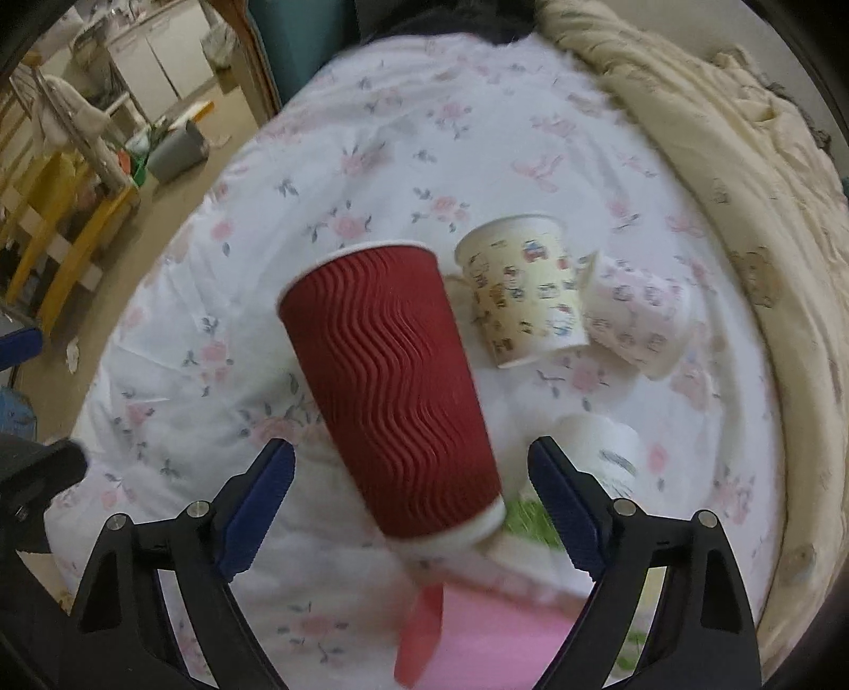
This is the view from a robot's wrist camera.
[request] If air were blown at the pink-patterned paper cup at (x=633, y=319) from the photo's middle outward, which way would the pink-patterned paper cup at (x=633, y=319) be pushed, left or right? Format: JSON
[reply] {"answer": "right"}
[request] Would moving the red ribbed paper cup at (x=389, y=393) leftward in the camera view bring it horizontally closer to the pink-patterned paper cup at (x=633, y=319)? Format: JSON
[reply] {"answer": "no"}
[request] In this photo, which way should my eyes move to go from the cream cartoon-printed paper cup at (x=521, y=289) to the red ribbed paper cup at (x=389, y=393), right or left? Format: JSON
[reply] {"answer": "left"}
